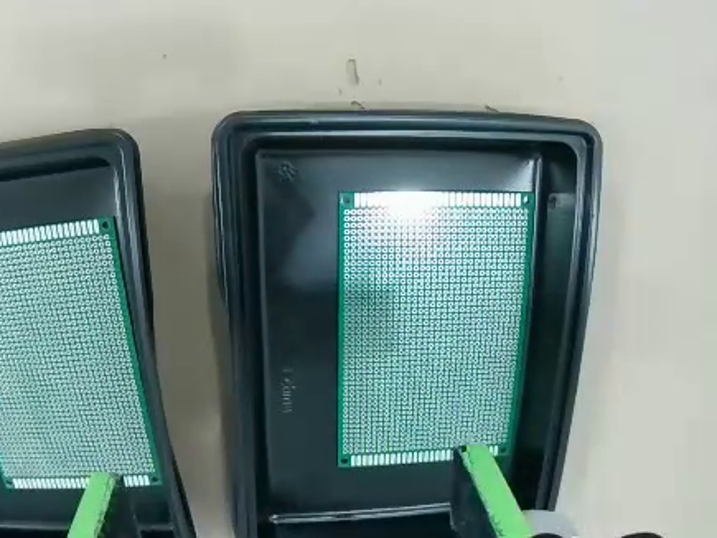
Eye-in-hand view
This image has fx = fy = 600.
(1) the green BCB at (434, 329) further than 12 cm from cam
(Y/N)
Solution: Y
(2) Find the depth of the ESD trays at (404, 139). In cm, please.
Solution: About 21.0 cm from the camera.
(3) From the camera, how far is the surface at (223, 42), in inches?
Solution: It's roughly 8.1 in from the lens.
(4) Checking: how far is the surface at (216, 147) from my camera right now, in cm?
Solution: 18.6 cm from the camera.
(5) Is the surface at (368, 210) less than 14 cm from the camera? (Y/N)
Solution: N
